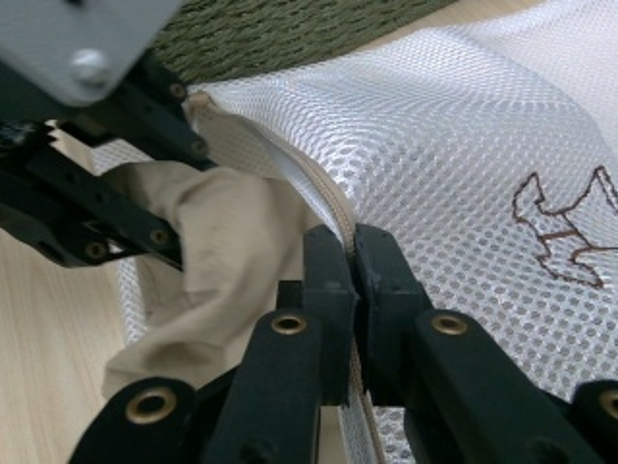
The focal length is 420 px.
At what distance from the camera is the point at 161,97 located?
0.15 metres

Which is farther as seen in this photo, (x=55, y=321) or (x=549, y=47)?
(x=549, y=47)

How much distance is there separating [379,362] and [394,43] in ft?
0.81

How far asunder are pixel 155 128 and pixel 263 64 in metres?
0.14

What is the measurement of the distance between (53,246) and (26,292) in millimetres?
151

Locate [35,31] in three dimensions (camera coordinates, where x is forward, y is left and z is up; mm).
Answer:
(68, 45, 33)

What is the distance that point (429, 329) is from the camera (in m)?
0.07

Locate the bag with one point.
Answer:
(499, 124)

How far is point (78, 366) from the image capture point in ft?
0.74

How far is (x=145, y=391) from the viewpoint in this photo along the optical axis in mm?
60

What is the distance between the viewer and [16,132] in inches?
4.23

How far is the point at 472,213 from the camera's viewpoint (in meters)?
0.18

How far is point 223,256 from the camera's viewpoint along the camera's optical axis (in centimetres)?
14.6

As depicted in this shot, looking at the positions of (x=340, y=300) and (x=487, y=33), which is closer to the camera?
(x=340, y=300)

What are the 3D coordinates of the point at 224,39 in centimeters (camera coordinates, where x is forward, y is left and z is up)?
(24.0, 4.8, 11.1)

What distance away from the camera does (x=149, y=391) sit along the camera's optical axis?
0.197ft

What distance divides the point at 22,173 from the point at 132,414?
92 mm

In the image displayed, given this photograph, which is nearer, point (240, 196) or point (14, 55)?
point (14, 55)

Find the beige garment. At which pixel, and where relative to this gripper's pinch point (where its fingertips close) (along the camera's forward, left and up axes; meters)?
[228,240], offset (0.034, 0.037, 0.005)
